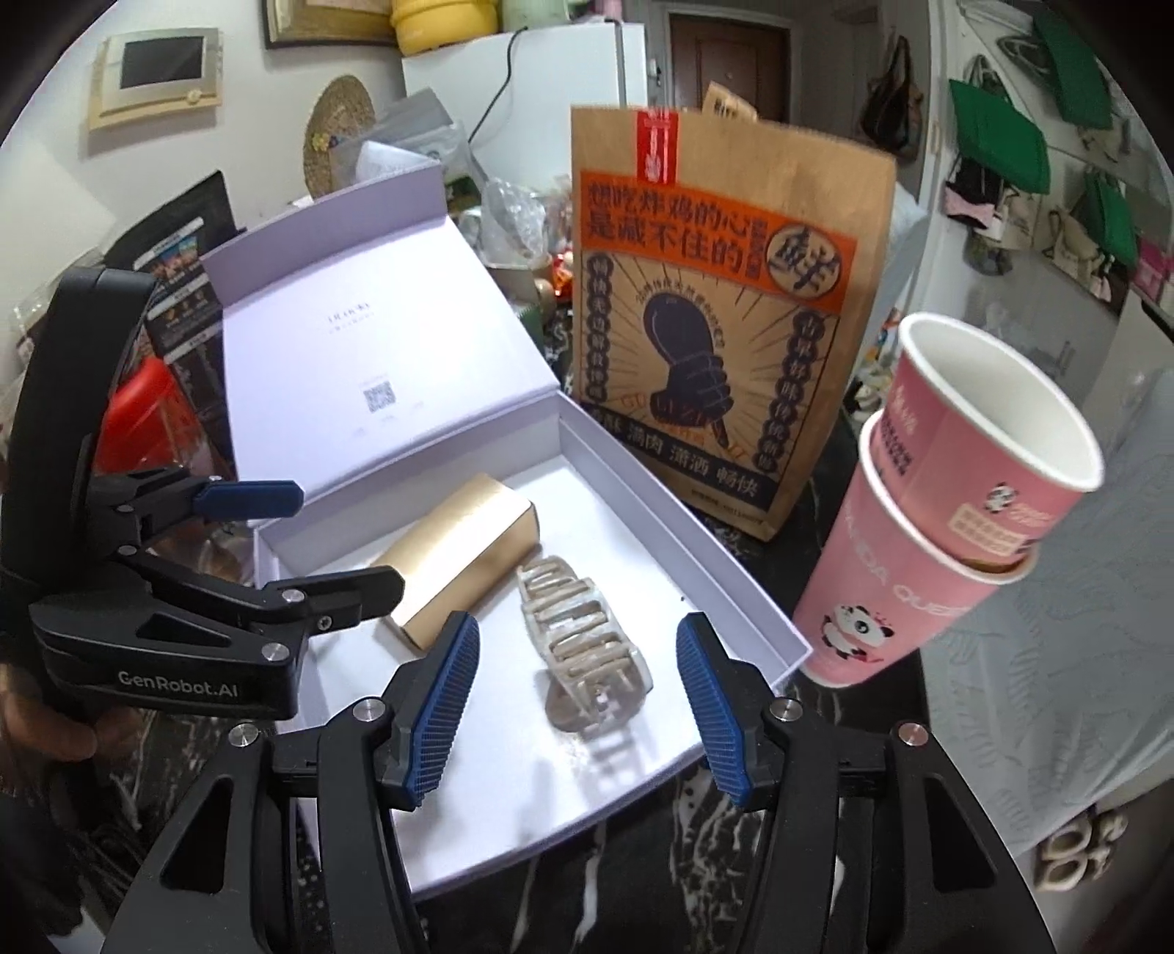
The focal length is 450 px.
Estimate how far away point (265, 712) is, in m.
0.087
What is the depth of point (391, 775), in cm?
6.2
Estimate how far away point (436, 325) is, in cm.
29.2
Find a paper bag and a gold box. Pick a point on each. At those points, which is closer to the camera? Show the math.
Paper bag: pixel (731, 246), depth ≈ 17.0 cm
Gold box: pixel (483, 531), depth ≈ 23.8 cm
Compare the depths: 17.0 < 23.8
Closer: paper bag
